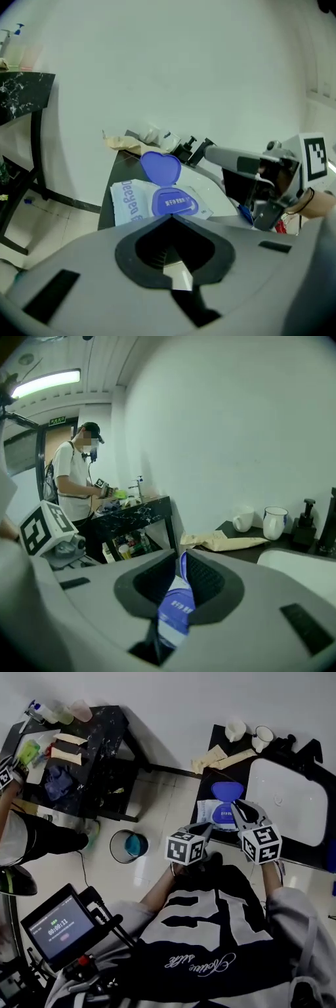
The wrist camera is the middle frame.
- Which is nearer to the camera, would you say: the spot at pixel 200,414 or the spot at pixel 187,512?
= spot at pixel 200,414
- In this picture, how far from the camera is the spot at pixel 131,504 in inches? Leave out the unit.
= 24.6
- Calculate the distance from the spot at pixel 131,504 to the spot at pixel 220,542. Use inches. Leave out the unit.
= 21.5
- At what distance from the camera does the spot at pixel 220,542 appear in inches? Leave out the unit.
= 9.9
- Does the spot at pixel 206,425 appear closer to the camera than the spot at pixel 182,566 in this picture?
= No
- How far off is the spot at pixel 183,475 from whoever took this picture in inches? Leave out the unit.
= 22.1
